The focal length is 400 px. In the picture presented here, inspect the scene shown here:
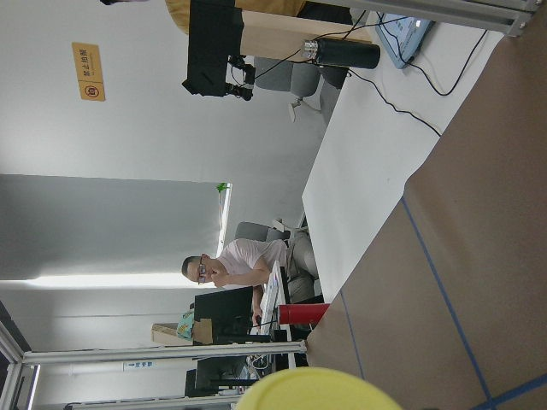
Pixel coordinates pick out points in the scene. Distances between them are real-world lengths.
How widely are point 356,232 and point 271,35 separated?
653mm

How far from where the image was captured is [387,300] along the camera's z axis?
2.837ft

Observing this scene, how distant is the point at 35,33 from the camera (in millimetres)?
2315

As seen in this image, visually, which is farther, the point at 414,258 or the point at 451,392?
the point at 414,258

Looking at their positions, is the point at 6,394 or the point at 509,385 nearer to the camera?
the point at 509,385

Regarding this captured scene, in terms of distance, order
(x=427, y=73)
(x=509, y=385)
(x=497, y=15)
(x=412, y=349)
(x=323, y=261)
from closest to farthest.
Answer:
(x=497, y=15)
(x=509, y=385)
(x=412, y=349)
(x=427, y=73)
(x=323, y=261)

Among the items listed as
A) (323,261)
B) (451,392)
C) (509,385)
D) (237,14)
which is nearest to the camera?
(509,385)

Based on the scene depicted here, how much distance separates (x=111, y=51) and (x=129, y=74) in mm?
176

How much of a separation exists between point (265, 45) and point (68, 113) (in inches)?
82.33

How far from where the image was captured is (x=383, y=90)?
3.686ft

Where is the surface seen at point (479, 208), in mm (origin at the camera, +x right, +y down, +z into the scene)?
(314, 8, 604)

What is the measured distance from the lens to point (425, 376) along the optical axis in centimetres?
72.7

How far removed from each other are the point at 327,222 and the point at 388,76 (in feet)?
1.97

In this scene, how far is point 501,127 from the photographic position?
56.7 cm

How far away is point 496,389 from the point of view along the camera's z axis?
0.56m

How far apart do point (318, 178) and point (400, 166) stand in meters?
0.63

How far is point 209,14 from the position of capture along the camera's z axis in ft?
3.55

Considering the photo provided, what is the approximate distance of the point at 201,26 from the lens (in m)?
1.10

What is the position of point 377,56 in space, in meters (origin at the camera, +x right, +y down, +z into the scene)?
(0.298, -0.427, 1.148)

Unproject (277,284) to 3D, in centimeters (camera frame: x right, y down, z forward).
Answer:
(1.6, 46.8, 230.1)

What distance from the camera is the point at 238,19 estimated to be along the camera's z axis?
1109mm

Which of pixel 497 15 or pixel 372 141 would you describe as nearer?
pixel 497 15

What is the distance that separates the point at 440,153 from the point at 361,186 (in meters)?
0.54
